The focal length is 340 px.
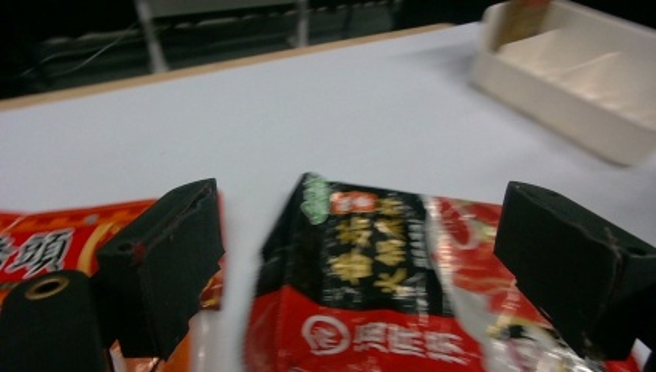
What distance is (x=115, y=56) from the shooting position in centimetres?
166.8

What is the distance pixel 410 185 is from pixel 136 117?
0.930 feet

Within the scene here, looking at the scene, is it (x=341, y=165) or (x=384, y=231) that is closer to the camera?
(x=384, y=231)

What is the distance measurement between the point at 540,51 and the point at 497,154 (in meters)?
0.207

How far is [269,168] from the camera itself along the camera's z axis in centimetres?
30.8

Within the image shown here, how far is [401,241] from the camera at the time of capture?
230 millimetres

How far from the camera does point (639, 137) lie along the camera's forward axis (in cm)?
32.1

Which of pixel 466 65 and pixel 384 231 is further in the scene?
pixel 466 65

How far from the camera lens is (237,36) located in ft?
6.497

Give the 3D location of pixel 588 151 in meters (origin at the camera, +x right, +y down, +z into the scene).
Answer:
(0.288, -0.039, 0.369)

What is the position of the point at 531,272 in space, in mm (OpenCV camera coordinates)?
(50, 21, 83)

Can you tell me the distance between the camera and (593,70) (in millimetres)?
397

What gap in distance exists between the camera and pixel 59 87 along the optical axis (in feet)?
4.721

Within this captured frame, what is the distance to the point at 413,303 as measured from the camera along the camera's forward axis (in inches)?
8.02

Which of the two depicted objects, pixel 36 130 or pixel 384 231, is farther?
pixel 36 130

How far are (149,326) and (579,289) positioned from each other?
87 millimetres

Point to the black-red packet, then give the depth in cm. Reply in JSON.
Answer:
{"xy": [387, 285], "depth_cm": 21.2}

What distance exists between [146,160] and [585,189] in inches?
16.38
